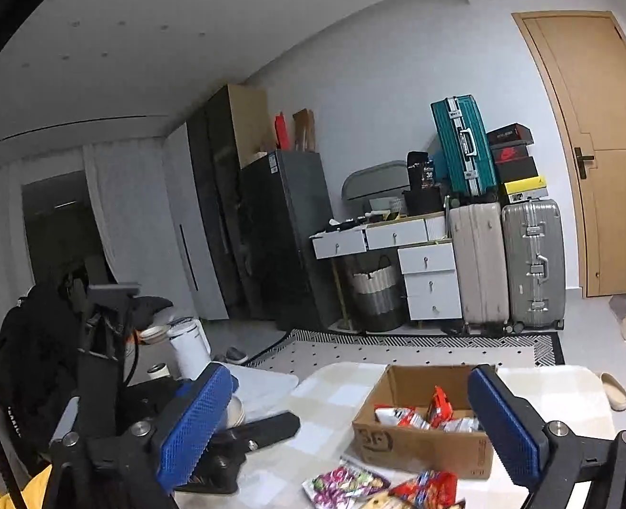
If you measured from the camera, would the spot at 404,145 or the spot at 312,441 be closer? Of the spot at 404,145 and the spot at 312,441, nearest the camera position is the spot at 312,441.
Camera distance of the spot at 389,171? From the look of it, the spot at 389,171 is 6.9 ft from the camera.
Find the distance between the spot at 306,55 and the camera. Relative to the camera, the spot at 306,55 sits at a depth of 7.8 ft.
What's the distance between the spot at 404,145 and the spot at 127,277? The distance from the spot at 404,145 to the spot at 127,277 is 10.5 ft.
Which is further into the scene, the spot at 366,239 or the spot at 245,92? Comparing how far the spot at 366,239 and the spot at 245,92 are from the camera, the farther is the spot at 245,92.
